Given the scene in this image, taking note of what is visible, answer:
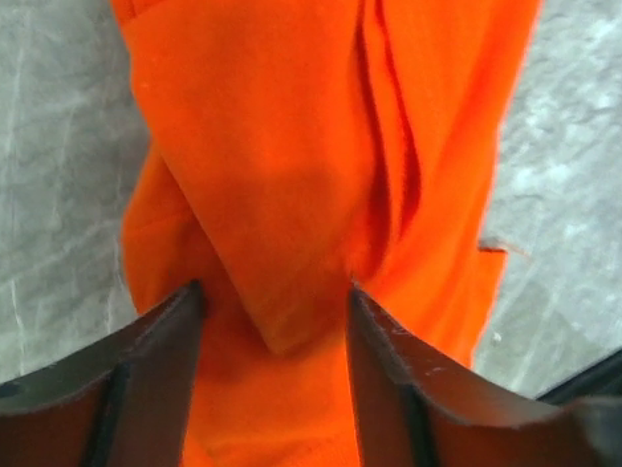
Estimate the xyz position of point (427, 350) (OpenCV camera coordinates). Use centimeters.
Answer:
(2.2, 2.2, 9.8)

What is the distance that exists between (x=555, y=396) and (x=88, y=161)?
37.0 cm

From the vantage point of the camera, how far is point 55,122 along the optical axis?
5.95 inches

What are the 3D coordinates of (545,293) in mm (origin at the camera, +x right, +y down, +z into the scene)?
(149, 38, 333)

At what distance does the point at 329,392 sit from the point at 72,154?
0.109 meters

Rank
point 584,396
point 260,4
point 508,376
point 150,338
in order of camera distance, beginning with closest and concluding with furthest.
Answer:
1. point 150,338
2. point 260,4
3. point 508,376
4. point 584,396

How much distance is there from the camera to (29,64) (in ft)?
0.468

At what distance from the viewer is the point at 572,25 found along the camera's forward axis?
10.22 inches

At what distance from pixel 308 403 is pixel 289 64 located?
10.0 centimetres

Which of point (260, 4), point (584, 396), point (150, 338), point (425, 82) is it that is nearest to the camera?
point (150, 338)

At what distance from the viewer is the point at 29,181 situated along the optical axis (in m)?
0.153

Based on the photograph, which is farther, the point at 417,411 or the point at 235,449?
the point at 235,449

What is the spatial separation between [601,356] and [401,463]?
39.7cm

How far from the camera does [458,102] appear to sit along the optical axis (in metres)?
0.162

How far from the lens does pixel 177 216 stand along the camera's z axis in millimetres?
137

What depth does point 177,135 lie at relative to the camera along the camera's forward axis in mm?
128

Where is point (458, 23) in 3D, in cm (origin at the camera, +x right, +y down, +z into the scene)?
(4.3, -6.1, 15.2)

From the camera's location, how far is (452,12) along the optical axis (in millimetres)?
150

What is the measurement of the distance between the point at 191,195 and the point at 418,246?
0.252ft

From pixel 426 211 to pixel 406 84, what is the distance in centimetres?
4.4

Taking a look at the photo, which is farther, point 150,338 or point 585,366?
point 585,366

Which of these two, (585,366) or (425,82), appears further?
(585,366)

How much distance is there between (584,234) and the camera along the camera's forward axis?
0.334 m
